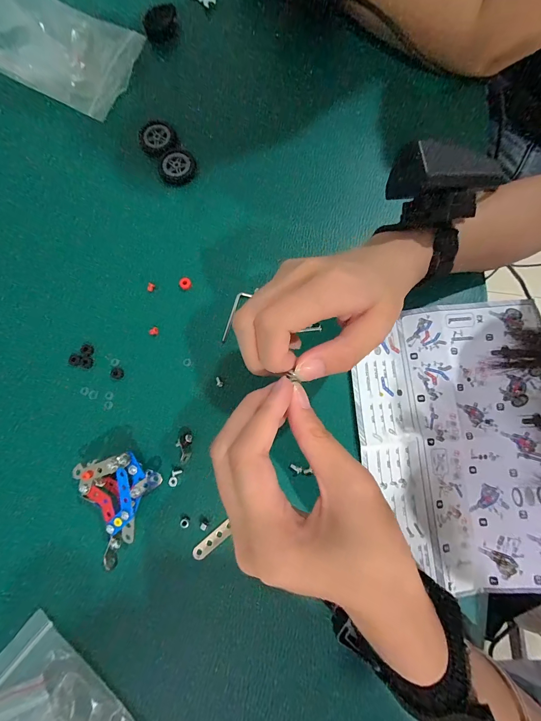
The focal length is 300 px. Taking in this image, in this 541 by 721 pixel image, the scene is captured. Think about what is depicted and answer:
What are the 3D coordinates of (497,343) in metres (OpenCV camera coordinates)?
(0.199, -0.015, 0.267)

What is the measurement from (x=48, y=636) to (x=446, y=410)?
0.352 meters

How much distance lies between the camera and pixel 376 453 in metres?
0.250

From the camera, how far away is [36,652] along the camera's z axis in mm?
220

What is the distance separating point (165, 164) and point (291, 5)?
23.2cm

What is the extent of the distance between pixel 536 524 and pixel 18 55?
640 millimetres

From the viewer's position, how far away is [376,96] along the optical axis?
396mm

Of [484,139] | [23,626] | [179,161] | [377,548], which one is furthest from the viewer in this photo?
[484,139]

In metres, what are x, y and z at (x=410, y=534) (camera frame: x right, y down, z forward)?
(0.111, 0.138, 0.240)

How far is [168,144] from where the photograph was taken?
30.8 centimetres

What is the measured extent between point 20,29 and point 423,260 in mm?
450

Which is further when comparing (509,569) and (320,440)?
(509,569)

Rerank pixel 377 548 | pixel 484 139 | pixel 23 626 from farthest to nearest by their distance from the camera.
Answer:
pixel 484 139
pixel 23 626
pixel 377 548

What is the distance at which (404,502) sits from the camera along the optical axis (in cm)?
24.4

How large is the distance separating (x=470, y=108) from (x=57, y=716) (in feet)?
2.400

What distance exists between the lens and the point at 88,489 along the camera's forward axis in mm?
229

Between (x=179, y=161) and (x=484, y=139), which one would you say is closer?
(x=179, y=161)

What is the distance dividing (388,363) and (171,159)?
29.0cm

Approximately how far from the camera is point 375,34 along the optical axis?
0.321m

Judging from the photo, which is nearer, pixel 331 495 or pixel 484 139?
pixel 331 495

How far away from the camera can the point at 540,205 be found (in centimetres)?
26.0

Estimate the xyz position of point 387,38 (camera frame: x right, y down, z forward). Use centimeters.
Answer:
(12.3, -33.9, 32.0)

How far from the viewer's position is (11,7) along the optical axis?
0.298 meters
